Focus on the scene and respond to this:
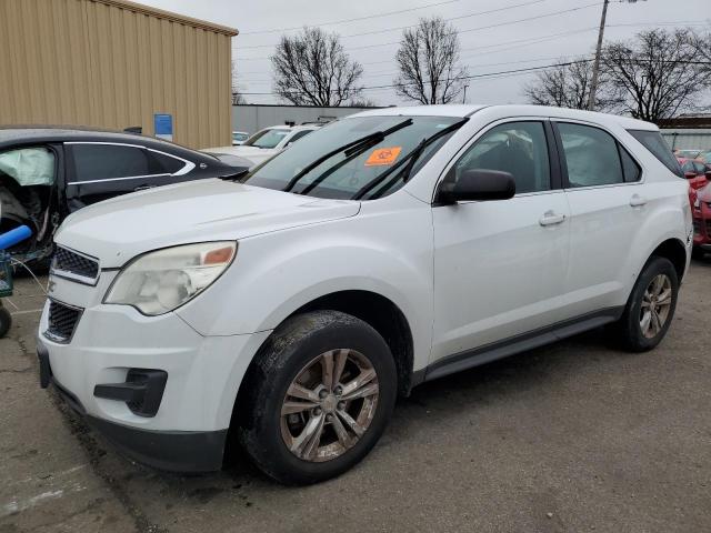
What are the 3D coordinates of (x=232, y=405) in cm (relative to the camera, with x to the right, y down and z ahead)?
(-48, 54, 238)

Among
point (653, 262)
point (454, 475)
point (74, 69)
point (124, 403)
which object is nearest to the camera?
point (124, 403)

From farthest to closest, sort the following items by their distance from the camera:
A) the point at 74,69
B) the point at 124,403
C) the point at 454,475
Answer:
the point at 74,69
the point at 454,475
the point at 124,403

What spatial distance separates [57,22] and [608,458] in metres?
9.56

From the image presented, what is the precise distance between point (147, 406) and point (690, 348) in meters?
4.19

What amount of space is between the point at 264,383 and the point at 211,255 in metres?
0.55

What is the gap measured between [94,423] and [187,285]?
0.68 metres

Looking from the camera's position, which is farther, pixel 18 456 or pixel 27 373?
pixel 27 373

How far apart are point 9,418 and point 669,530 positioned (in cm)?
327

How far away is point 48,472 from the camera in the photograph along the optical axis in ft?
9.21

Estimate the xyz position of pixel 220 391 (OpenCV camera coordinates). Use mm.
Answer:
(-514, 476, 2334)

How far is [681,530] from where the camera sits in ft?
8.20

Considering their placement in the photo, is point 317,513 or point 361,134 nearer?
point 317,513

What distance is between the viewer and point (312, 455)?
2.67 meters

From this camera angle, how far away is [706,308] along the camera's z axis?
6043 mm

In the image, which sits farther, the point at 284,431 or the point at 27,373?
the point at 27,373

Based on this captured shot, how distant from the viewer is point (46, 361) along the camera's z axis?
2621mm

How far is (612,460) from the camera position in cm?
302

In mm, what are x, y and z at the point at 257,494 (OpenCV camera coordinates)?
(-427, 991, 2662)

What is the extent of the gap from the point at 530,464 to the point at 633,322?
1.89 m

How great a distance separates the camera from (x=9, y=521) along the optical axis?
245 cm

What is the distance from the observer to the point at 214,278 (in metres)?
2.32

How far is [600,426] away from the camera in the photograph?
3.38 m
